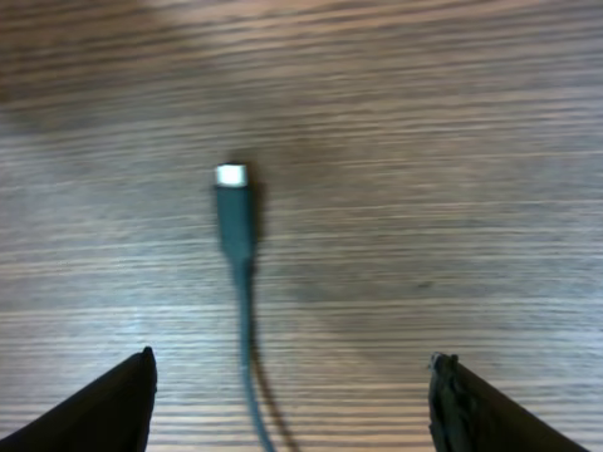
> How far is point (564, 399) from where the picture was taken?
Approximately 14.3 cm.
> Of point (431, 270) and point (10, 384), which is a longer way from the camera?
Point (10, 384).
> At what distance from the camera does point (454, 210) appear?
Approximately 12.3 cm.
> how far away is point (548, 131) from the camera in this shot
Approximately 11.3 cm.
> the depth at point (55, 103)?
Approximately 12.3 cm.
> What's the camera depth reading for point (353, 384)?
Approximately 15.0 cm.
